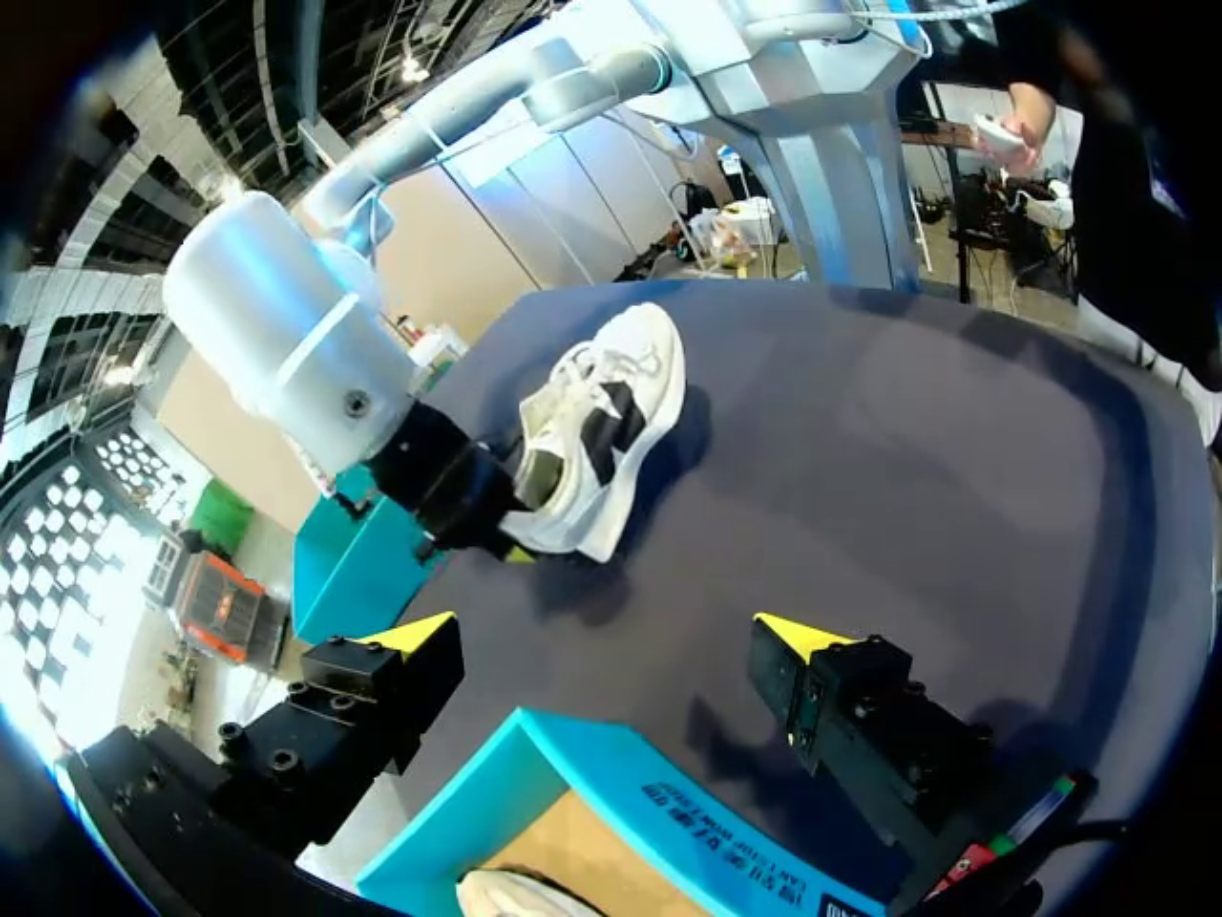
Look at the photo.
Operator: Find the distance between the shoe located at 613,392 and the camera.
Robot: 37.3 centimetres
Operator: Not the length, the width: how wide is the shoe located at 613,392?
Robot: 12.6 centimetres
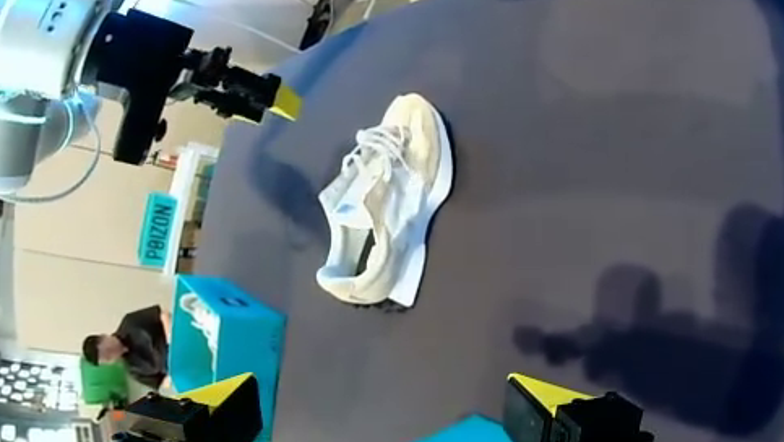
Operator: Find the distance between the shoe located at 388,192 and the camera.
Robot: 37.6 centimetres
